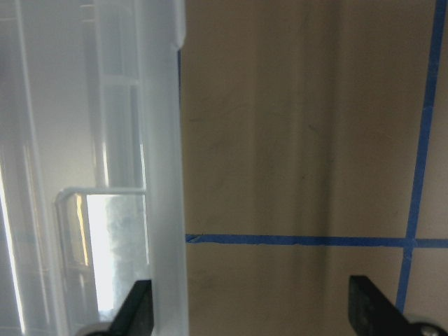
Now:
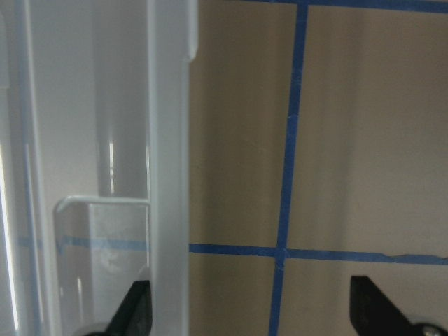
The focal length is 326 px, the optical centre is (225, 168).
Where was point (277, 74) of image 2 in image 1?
[414, 66]
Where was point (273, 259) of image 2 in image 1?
[401, 249]
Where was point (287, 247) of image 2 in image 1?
[416, 237]
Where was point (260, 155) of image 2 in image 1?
[394, 147]
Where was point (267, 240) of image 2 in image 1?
[395, 231]
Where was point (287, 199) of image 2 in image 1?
[418, 189]
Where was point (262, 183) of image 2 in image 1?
[395, 174]
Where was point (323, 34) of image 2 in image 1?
out of view
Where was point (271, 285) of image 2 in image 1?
[398, 274]
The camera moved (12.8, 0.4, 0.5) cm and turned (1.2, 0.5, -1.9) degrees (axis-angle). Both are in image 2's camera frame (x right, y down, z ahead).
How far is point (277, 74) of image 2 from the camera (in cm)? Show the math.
Same point in image 1: (414, 66)
Lens distortion: small
Without the rotation = (414, 66) rotated by (-1.2, -0.5, 1.9) degrees = (412, 80)
Disparity in x = 412 - 277 = 135 px
Pixels from centre = 412 - 225 = 187 px
Depth = (focal length * move right - pixels from centre * move ahead) / disparity = (326 * 12.8 - 187 * 0.5) / 135 = (4172.8 - 93.5) / 135 = 4079.3 / 135 = 30.2 cm
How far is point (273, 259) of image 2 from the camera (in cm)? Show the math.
Same point in image 1: (401, 249)
Lens distortion: small
Without the rotation = (401, 249) rotated by (-1.2, -0.5, 1.9) degrees = (395, 262)
Disparity in x = 395 - 273 = 122 px
Pixels from centre = 395 - 225 = 170 px
Depth = (focal length * move right - pixels from centre * move ahead) / disparity = (326 * 12.8 - 170 * 0.5) / 122 = (4172.8 - 85) / 122 = 4087.8 / 122 = 33.5 cm
